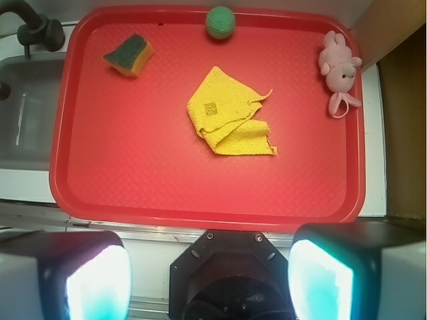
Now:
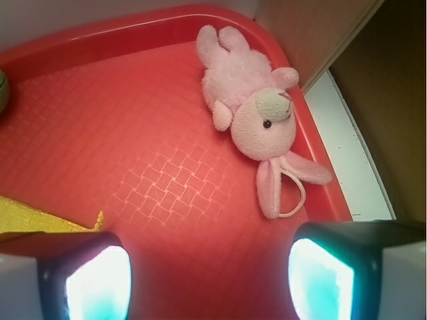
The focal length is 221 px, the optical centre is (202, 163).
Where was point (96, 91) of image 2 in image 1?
[269, 42]
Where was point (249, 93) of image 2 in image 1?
[340, 62]
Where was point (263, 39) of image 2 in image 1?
[352, 42]
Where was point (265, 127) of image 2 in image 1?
[342, 77]
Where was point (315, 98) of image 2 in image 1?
[365, 76]
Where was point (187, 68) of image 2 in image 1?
[312, 44]
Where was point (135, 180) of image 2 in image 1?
[279, 85]
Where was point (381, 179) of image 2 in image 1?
[384, 122]
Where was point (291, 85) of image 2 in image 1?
[357, 65]
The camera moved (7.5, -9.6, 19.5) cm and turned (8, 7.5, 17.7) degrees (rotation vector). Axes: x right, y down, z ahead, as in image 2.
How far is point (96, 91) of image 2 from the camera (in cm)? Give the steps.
Same point in image 1: (269, 42)
Lens distortion: small
With the camera's turn undone = (269, 42) rotated by (-8, -7.5, -17.7) degrees = (204, 72)
Shift in x = 204 − 96 = 108 px
Pixels from centre = 204 − 202 = 2 px
Depth = (focal length × move right − pixels from centre × move ahead) ÷ shift = (221 × 7.5 − 2 × 19.5) ÷ 108 = (1657.5 − 39) ÷ 108 = 1618.5 ÷ 108 = 15.0 cm
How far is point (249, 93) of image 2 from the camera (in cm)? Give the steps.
Same point in image 1: (340, 62)
Lens distortion: too large to triangulate
Depth ≈ 11.6 cm
